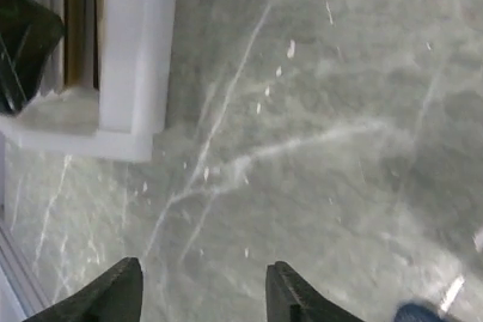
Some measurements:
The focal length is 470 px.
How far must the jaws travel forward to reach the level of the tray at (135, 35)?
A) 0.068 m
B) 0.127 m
B)
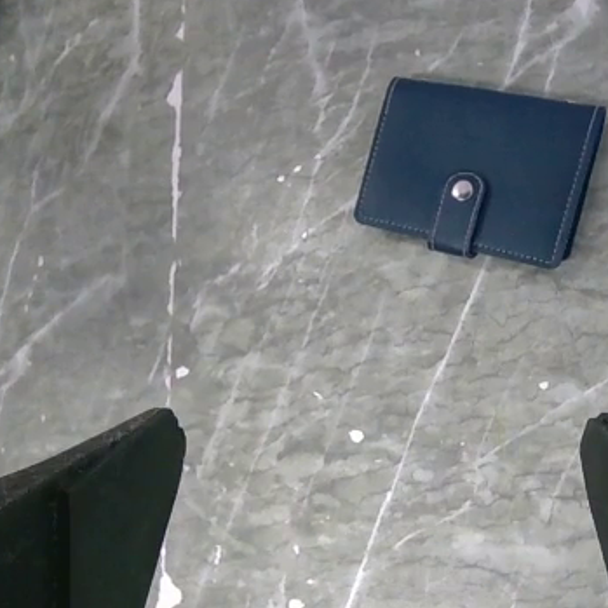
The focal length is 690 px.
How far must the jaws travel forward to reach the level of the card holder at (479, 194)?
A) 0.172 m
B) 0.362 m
A)
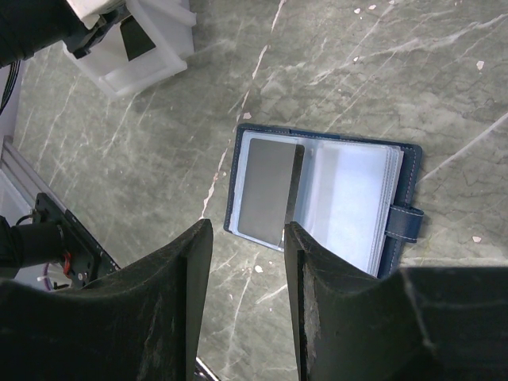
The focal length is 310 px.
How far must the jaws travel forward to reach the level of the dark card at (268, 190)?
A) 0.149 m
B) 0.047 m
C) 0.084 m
C)
